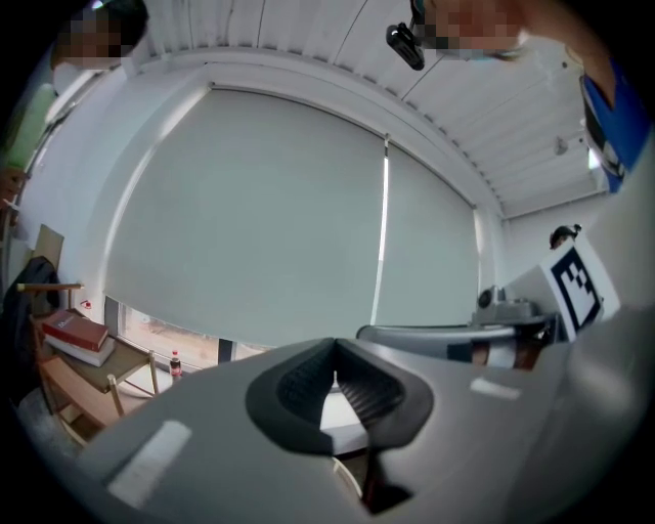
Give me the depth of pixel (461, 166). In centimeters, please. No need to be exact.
About 134 cm from the camera.

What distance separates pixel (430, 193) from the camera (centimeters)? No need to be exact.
Estimated at 135 cm.

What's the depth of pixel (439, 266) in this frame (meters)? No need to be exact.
It's about 1.26 m away.

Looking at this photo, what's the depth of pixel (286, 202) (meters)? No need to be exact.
0.83 m from the camera.

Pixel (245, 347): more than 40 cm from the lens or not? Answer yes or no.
Yes.

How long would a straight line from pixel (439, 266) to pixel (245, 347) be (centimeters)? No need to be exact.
I'd say 167 cm.

